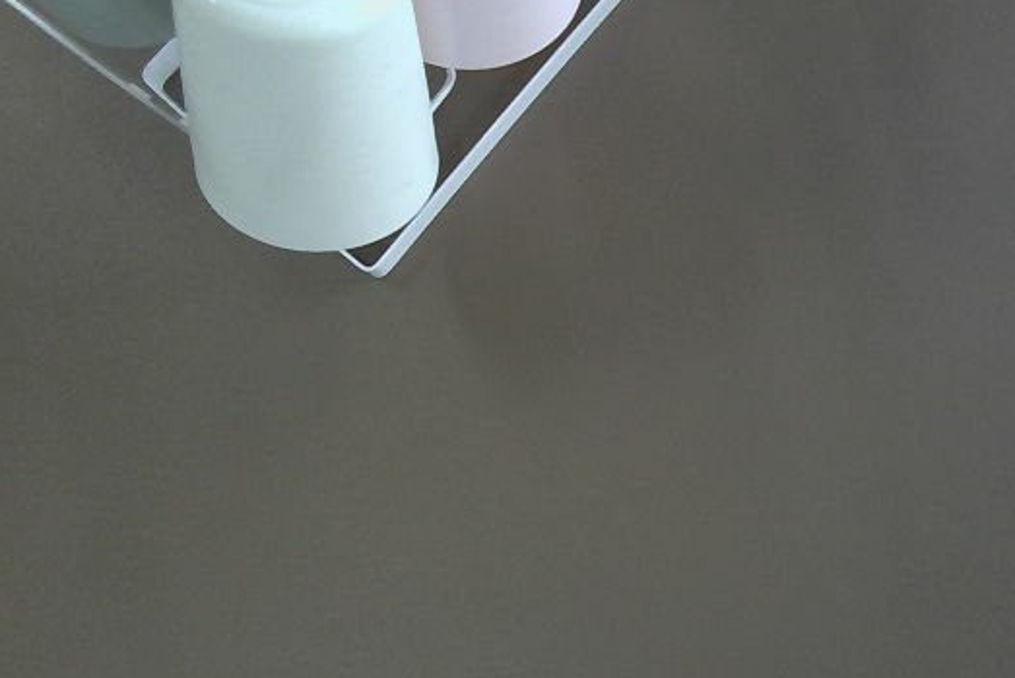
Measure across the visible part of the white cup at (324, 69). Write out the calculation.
Real size ~ 5.7 cm
Endpoints: (185, 87), (420, 58)
Size in the image = sqrt((420 - 185)**2 + (87 - 58)**2) = 237 px
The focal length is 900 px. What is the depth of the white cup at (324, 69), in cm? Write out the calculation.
Distance = focal length * real size / size in the image = 900 * 5.7 / 237 = 21.6 cm
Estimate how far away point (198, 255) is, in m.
0.34
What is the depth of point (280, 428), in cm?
33.4
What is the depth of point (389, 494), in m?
0.33
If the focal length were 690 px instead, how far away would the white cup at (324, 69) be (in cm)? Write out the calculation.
Distance = focal length * real size / size in the image = 690 * 5.7 / 237 = 16.6 cm
